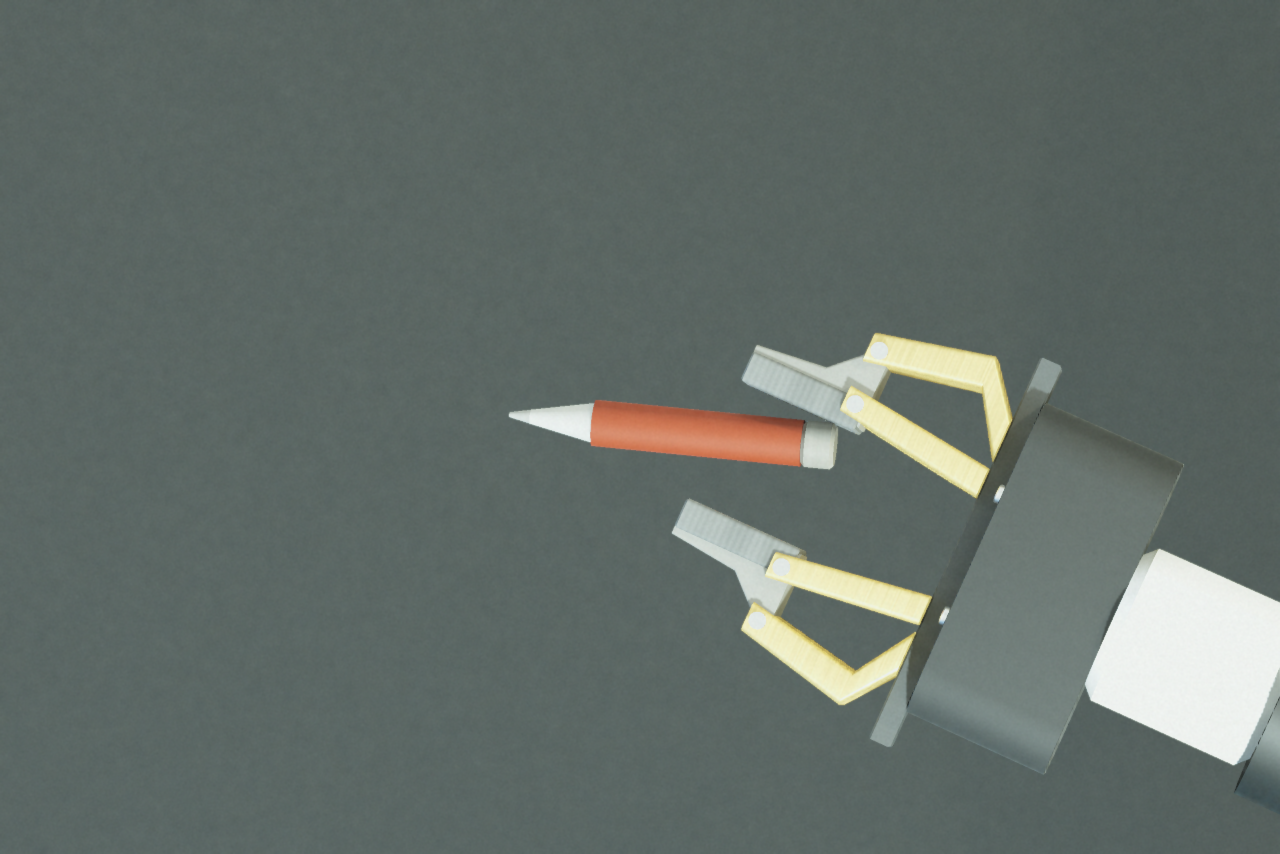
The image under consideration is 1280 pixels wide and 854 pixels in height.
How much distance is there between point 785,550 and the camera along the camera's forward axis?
1.06 metres

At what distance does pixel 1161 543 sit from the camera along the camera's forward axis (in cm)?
218.9

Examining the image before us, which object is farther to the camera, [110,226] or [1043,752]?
[110,226]

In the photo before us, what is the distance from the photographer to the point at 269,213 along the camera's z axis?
2.19 m

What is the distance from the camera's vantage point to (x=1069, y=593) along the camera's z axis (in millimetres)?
1047

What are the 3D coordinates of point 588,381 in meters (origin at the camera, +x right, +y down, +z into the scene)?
(-0.027, -0.024, 2.190)

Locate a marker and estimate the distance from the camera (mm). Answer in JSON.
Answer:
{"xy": [693, 432], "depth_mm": 1072}

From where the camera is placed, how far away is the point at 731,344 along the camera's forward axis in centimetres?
219.1

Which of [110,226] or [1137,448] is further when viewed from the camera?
[110,226]

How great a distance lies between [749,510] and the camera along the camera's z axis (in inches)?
86.17

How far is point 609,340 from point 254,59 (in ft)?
0.79

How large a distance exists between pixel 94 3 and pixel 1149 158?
0.56m

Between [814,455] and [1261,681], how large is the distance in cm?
12.8

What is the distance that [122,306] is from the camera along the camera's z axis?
2190 mm

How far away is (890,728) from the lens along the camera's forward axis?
106.1 cm

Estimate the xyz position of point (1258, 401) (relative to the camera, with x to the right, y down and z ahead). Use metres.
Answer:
(0.327, -0.014, 2.191)

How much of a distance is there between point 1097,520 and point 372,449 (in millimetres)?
1170

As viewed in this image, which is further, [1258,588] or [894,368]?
[1258,588]
